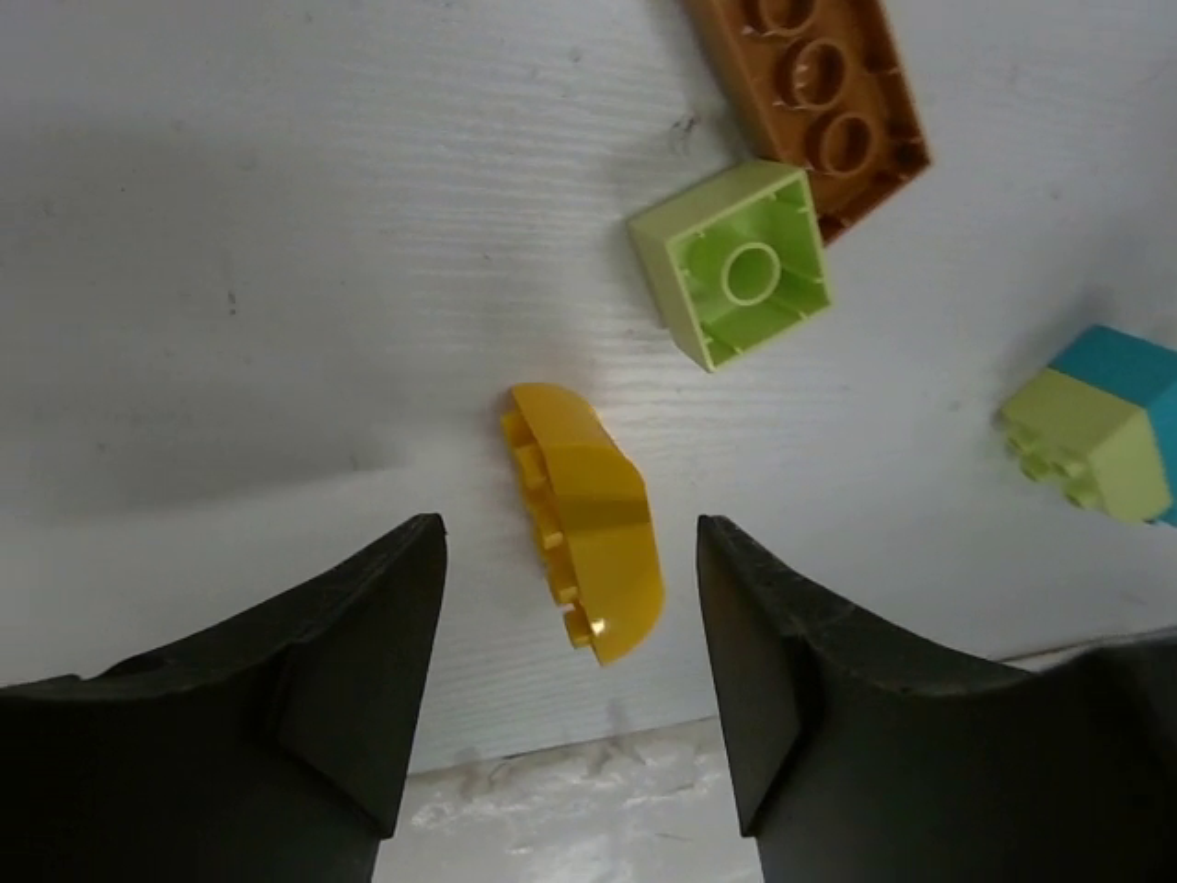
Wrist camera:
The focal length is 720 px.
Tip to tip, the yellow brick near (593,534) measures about 6.5 centimetres.
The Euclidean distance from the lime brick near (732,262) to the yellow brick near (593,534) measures 6.4 centimetres.
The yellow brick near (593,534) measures 2.5 centimetres across.
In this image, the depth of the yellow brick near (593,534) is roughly 15.3 centimetres.
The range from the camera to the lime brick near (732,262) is 15.1 centimetres.
